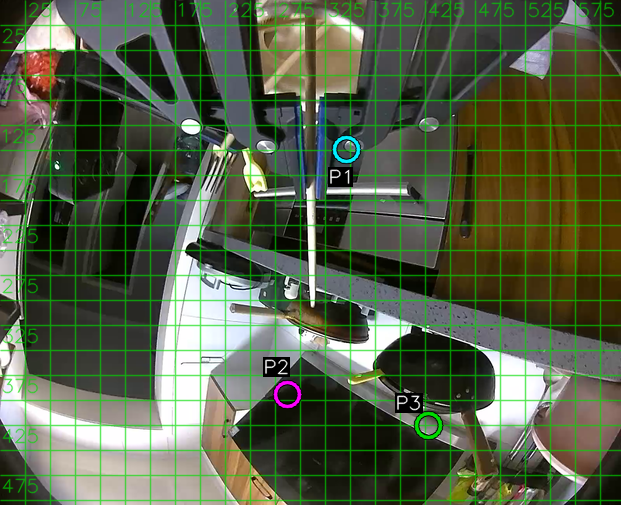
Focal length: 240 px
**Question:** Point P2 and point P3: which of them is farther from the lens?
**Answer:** point P2

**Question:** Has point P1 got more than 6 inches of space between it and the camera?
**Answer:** no

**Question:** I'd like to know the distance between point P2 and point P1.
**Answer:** 45.5 inches

